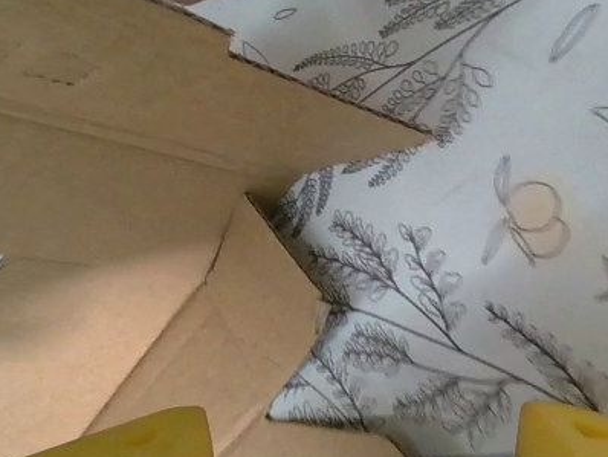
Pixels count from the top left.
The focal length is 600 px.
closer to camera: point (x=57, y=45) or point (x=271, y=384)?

Point (x=57, y=45).

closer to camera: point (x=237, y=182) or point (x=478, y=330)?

Point (x=478, y=330).

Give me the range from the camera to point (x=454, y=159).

111mm.

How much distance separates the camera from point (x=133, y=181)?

122mm.

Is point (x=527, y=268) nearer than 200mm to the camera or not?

Yep.

